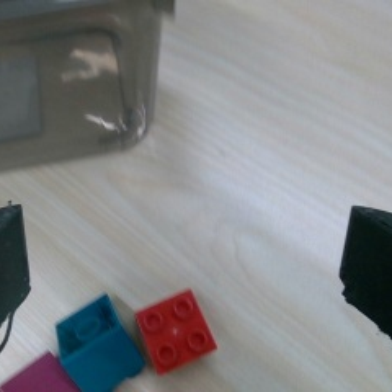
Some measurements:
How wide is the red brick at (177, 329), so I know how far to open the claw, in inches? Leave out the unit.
1.3
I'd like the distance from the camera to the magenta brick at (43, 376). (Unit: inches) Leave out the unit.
6.6
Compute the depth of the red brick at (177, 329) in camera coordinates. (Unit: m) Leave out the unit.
0.175
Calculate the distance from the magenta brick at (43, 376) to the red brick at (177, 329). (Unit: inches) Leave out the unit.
2.7
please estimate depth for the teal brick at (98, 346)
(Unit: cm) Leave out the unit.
16.4
